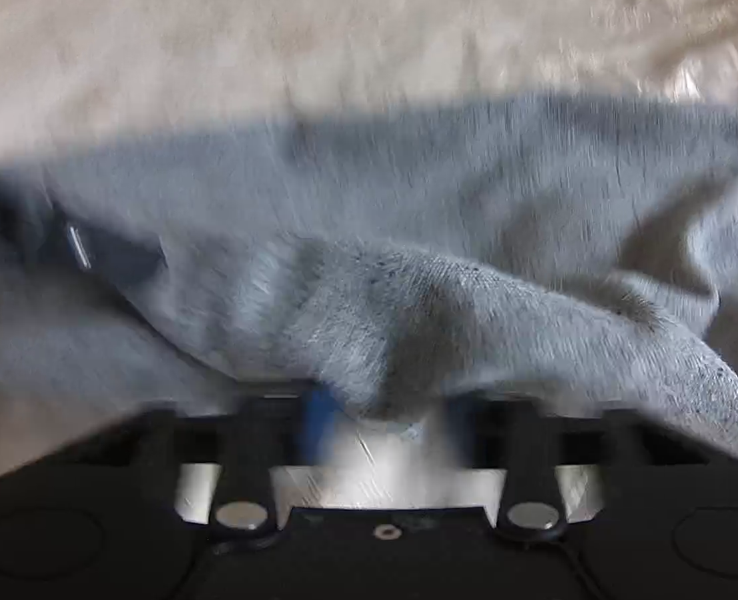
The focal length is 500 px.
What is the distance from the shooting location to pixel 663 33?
0.887 feet

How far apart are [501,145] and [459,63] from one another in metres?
0.087

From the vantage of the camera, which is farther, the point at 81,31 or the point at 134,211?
the point at 81,31

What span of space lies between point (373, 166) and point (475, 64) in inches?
4.19

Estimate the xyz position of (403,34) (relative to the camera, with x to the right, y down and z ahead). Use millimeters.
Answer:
(21, -171, 287)

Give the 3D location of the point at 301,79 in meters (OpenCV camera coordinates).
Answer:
(-0.041, -0.128, 0.268)

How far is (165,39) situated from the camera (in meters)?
0.320

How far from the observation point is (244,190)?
0.219m

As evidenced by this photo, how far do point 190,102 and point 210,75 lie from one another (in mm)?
29

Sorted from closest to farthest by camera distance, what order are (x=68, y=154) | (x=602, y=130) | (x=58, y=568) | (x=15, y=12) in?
(x=58, y=568), (x=602, y=130), (x=68, y=154), (x=15, y=12)

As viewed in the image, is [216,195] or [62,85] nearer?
[216,195]

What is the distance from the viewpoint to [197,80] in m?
0.280

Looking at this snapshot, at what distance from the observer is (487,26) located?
0.285 m

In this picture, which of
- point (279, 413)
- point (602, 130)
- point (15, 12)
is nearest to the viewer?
point (279, 413)

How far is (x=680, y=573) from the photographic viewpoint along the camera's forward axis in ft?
0.140

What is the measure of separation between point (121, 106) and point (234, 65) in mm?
80

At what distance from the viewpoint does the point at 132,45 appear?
322mm

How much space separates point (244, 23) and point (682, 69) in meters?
0.309

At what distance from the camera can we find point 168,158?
23.8 centimetres

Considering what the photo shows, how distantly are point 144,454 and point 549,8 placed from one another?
0.361 metres

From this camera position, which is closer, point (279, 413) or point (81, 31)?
point (279, 413)

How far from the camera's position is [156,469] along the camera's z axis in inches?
2.66

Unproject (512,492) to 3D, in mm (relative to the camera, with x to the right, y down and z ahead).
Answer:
(20, 27, 64)
